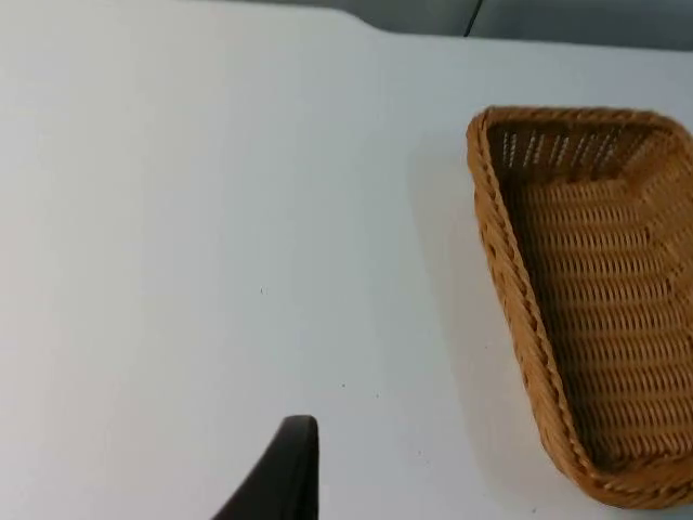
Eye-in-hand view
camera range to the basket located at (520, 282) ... 42 cm
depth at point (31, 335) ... 41 cm
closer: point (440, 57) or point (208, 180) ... point (208, 180)
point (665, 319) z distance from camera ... 49 cm
